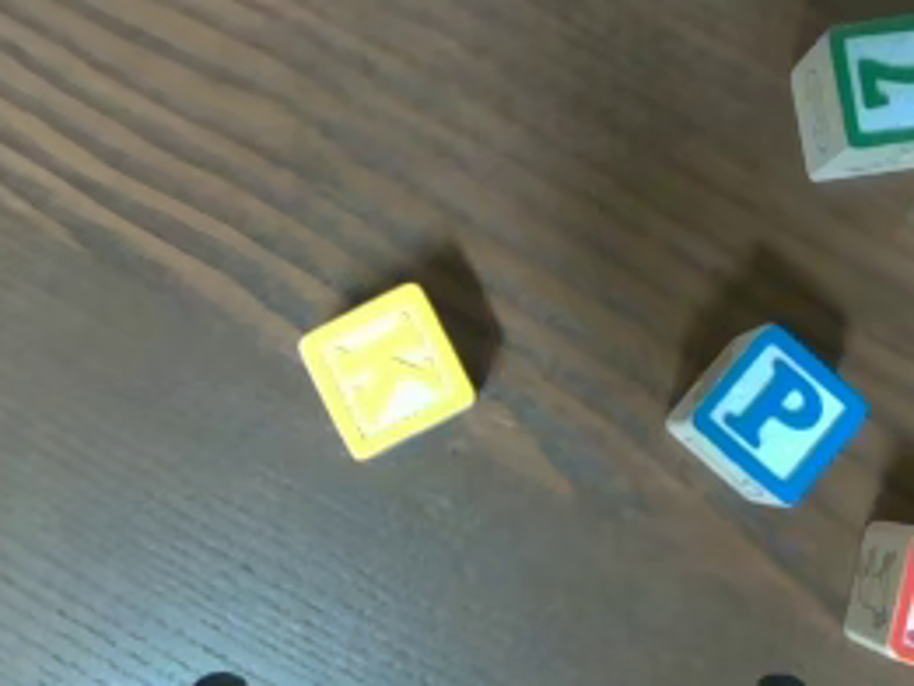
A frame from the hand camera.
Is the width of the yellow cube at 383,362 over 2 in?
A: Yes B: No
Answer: B
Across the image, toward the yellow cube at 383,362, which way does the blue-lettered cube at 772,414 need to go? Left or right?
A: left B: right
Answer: A
